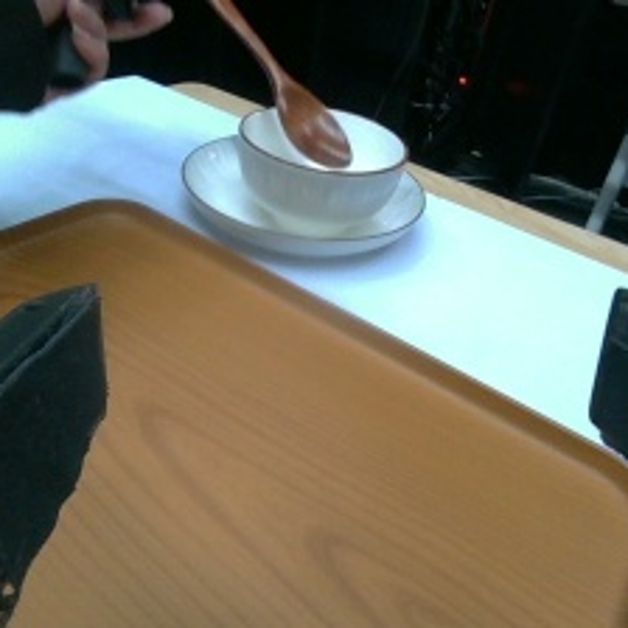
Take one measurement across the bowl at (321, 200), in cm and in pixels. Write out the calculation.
Real size ≈ 10.3 cm
Opposite edges: (242, 172), (402, 172)
Size in the image = 402 - 242 = 160 px
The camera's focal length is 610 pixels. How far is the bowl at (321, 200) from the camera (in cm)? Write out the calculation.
Depth = focal length * real size / size in the image = 610 * 10.3 / 160 = 39.3 cm
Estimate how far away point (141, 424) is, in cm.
27.6
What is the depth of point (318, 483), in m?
0.261
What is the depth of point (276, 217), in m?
0.409
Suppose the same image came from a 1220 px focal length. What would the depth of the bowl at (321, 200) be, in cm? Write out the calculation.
Depth = focal length * real size / size in the image = 1220 * 10.3 / 160 = 78.5 cm
